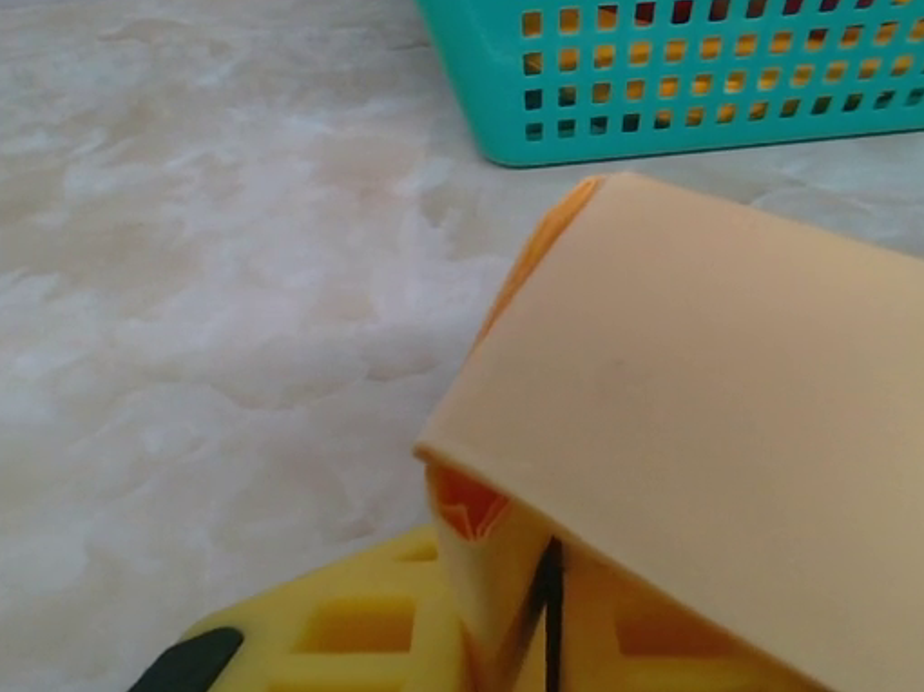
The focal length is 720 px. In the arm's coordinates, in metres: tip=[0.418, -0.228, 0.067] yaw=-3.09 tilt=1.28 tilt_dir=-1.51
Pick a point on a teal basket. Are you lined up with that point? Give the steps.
Teal basket: at (624, 6)
Going straight down, the gripper lands at: (519, 557)
Error right in the image: about 0.029 m
Error up in the image: about 0.153 m
Image right, in the arm's axes = (cos(yaw), sin(yaw)) = (cos(-3.09), sin(-3.09)) = (-0.999, -0.052)
Image up, in the arm's axes = (-sin(yaw), cos(yaw)) = (0.052, -0.999)
Move = error right * image right + error up * image up = 0.029 * (-0.999, -0.052) + 0.153 * (0.052, -0.999) = (-0.021, -0.154) m
Target = tip + move = (0.418, -0.228) + (-0.021, -0.154) = (0.397, -0.382) m
Distance to move = sqrt((-0.021)^2 + (-0.154)^2) = 0.155 m
Lined up (within 0.02 m)? 0.155 >= 0.02, so no
